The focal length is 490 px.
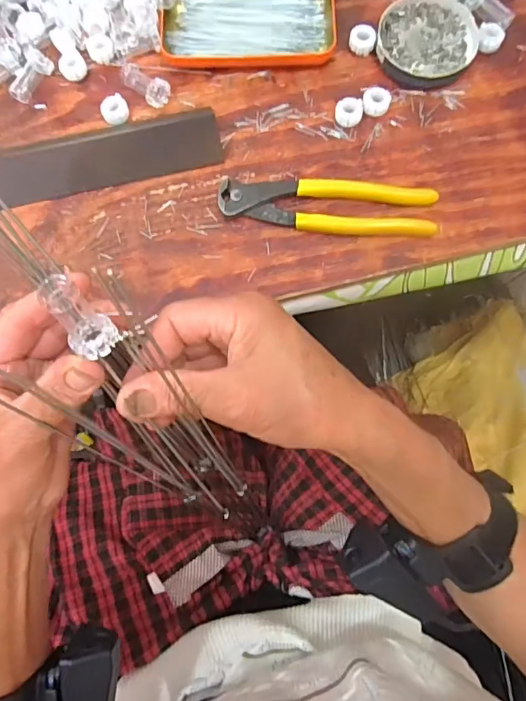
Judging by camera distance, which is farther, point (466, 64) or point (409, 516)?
point (466, 64)

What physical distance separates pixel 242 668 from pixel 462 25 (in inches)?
21.46

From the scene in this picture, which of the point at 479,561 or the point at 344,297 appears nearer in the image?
the point at 479,561

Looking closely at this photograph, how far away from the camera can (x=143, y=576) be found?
44.1 centimetres

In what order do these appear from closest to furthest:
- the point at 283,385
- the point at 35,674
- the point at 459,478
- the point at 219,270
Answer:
the point at 283,385 → the point at 459,478 → the point at 35,674 → the point at 219,270

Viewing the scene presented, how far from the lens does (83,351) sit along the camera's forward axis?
232mm

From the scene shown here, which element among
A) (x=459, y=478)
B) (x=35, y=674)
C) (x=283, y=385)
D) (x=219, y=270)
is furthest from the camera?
(x=219, y=270)

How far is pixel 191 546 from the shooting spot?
44.3 cm

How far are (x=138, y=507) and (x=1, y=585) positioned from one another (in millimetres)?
185

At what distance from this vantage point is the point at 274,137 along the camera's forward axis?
0.394 metres

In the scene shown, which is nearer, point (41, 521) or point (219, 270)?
point (41, 521)

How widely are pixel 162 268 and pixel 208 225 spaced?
1.97 inches

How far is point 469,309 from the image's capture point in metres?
1.124

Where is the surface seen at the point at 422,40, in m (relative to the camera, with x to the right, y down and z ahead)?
(0.135, -0.262, 0.402)

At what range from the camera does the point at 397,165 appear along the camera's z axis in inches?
15.34

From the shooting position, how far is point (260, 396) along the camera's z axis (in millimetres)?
240

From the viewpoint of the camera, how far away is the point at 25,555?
28.8 cm

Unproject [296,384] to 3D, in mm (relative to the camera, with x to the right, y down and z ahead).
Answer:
(17, 16, 242)

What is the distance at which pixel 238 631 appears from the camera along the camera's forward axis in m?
0.402

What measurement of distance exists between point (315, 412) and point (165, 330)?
0.288 ft

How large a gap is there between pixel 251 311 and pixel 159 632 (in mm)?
329

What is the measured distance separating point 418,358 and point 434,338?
6.4 cm

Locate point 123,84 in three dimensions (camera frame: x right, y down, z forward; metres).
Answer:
(-0.119, -0.226, 0.401)
